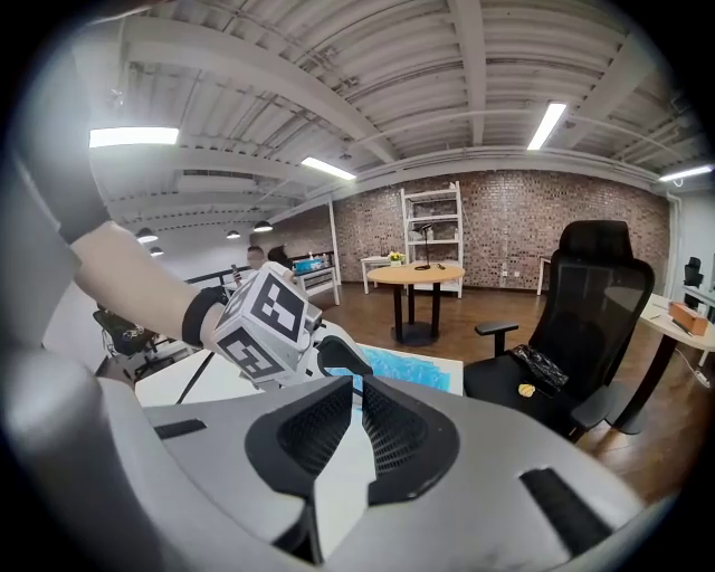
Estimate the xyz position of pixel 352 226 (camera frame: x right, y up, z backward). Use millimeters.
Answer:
(-175, 1637, -4214)

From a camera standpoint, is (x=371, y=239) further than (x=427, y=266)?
Yes

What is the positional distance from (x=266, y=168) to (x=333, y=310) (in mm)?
2929

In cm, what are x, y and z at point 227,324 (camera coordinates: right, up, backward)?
(-10.4, -2.8, -11.2)

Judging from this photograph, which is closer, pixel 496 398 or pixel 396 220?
pixel 496 398

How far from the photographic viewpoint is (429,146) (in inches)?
103.71

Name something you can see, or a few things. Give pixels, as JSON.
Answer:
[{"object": "round table", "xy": [416, 272]}]

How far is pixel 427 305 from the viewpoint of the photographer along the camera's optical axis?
2.671 m

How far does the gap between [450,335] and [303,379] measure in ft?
6.510

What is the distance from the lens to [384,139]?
2333 mm

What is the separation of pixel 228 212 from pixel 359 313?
5945mm

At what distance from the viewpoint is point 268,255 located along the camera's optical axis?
74.84 inches

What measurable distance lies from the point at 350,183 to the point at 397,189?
127.0cm

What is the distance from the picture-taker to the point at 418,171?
3005 mm

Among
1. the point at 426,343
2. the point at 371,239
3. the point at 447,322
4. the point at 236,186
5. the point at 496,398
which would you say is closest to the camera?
the point at 496,398

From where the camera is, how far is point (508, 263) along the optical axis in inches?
102.72

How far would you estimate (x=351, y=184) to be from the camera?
3.886 m

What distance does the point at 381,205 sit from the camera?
3673 millimetres
